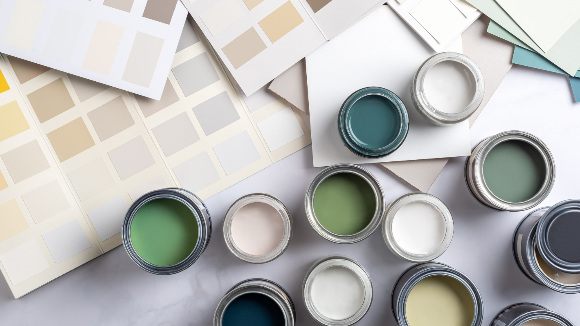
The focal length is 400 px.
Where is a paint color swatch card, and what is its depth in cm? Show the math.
Position in the image: (379, 70)
Endpoints: (331, 40), (432, 157)
Apparent span = sqrt((432 - 331)^2 + (157 - 40)^2) = 155 px
Real span ≈ 14.1 cm
Depth = focal length * real span / apparent span = 400 * 14.1 / 155 = 36.4 cm
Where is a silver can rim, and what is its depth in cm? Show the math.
Position in the image: (480, 181)
Endpoints: (465, 177), (554, 165)
Apparent span = sqrt((554 - 465)^2 + (177 - 165)^2) = 90 px
Real span ≈ 7.7 cm
Depth = focal length * real span / apparent span = 400 * 7.7 / 90 = 34.2 cm
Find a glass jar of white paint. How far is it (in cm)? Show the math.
Position in the image: (448, 88)
Endpoints: (421, 114), (474, 62)
Apparent span = sqrt((474 - 421)^2 + (114 - 62)^2) = 74 px
Real span ≈ 6.6 cm
Depth = focal length * real span / apparent span = 400 * 6.6 / 74 = 35.7 cm
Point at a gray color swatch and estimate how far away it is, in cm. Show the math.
Position in the image: (216, 113)
Endpoints: (199, 122), (233, 103)
Apparent span = sqrt((233 - 199)^2 + (122 - 103)^2) = 39 px
Real span ≈ 3.6 cm
Depth = focal length * real span / apparent span = 400 * 3.6 / 39 = 36.9 cm
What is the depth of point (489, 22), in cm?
36.2
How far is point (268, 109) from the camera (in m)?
0.372
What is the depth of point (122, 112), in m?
0.372
